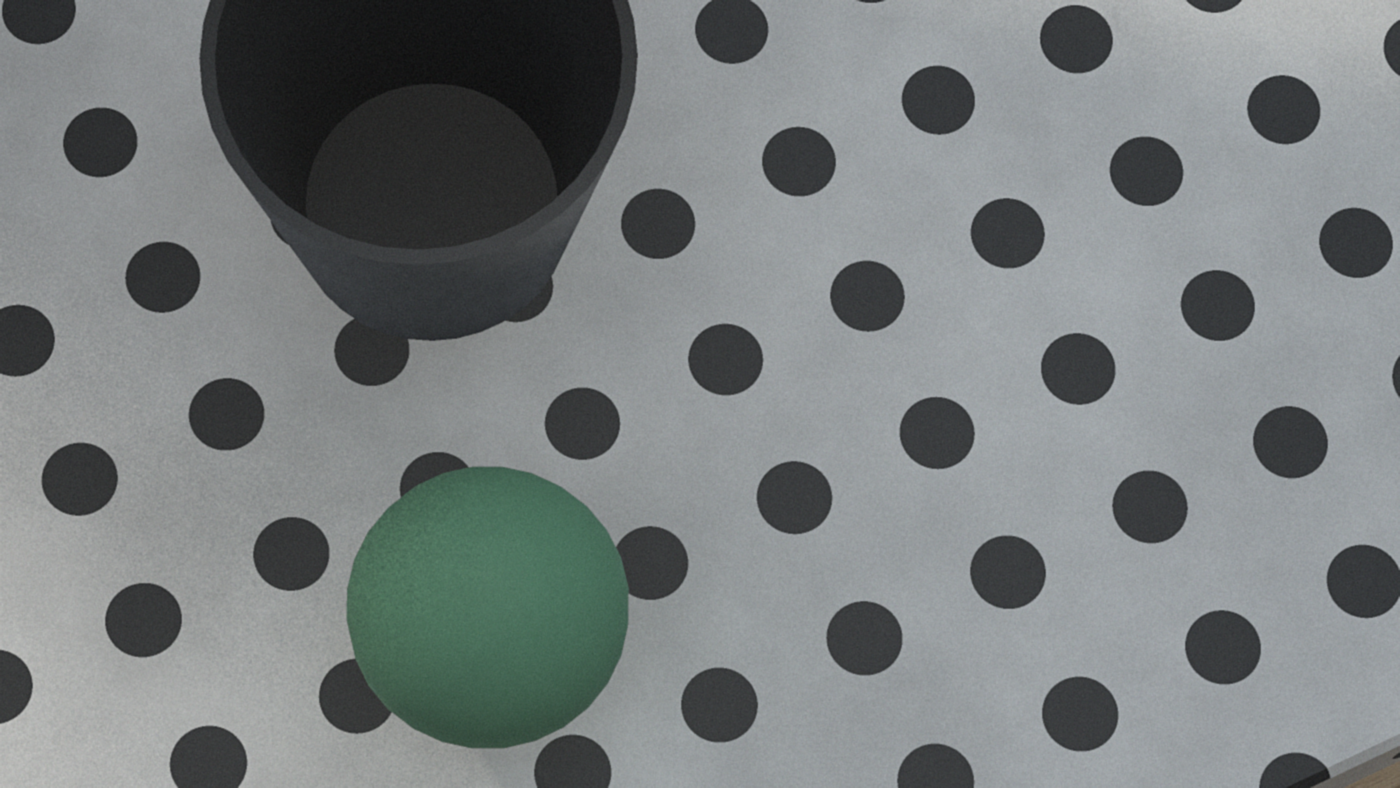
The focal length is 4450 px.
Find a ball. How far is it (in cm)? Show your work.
Location: (487, 607)
Edge pixels: (347, 608), (628, 608)
Apparent size = 628 - 347 = 281 px
Real size ≈ 5.6 cm
Depth = focal length × real size / apparent size = 4450 × 5.6 / 281 = 88.7 cm
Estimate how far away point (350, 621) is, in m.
0.884
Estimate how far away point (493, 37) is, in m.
0.926
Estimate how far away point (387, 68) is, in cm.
94.1
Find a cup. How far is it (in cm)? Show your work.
Location: (421, 142)
Edge pixels: (234, 170), (603, 170)
Apparent size = 603 - 234 = 369 px
Real size ≈ 7.1 cm
Depth = focal length × real size / apparent size = 4450 × 7.1 / 369 = 85.6 cm
